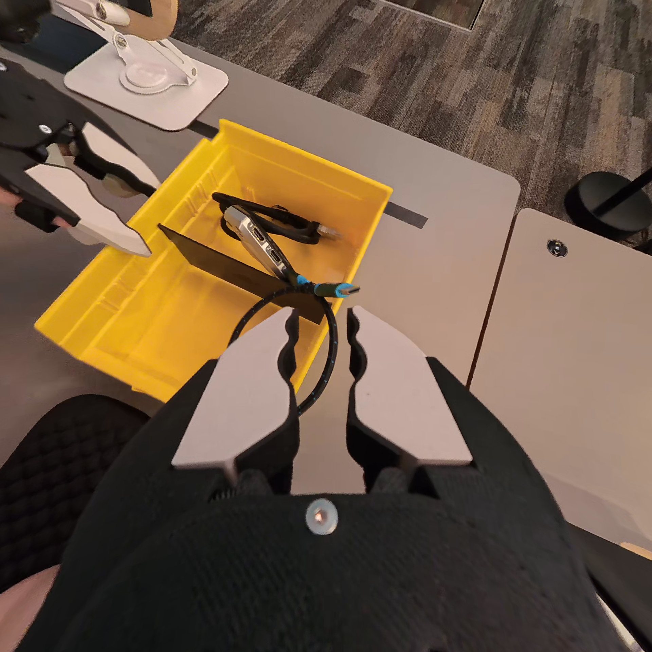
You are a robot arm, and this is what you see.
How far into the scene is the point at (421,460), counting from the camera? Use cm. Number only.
6.4
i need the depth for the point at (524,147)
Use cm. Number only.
152.8
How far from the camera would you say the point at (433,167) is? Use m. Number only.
0.451
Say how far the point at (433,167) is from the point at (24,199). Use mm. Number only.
502
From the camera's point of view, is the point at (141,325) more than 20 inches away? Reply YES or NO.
NO.
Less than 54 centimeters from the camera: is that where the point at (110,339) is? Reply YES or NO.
YES.
